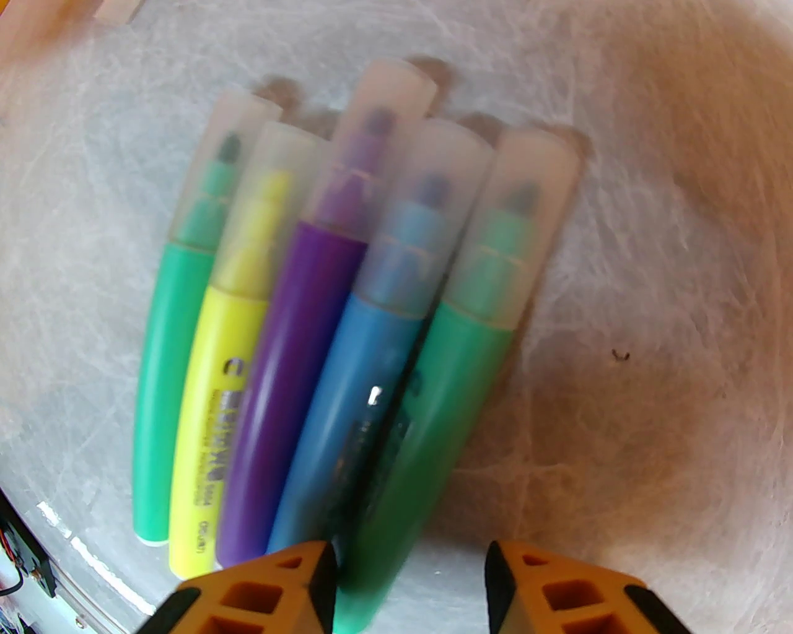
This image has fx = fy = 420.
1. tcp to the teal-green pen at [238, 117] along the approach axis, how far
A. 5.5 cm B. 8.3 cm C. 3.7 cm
C
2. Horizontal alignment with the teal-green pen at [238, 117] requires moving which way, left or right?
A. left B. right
A
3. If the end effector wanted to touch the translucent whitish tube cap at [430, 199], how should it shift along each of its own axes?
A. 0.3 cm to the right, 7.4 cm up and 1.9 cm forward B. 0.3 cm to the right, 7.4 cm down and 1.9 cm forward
A
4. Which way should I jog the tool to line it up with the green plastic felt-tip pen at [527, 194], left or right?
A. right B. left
A
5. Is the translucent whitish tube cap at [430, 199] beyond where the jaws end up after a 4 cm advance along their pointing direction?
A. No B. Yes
A
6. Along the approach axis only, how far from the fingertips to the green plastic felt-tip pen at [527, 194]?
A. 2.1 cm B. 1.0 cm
A
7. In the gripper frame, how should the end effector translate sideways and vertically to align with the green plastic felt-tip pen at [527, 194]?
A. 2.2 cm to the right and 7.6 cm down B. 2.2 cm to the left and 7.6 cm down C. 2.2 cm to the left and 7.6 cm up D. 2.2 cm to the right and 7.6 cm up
D
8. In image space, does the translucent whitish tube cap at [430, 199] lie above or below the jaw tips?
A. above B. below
A
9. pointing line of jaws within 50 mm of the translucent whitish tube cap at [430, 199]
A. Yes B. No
B
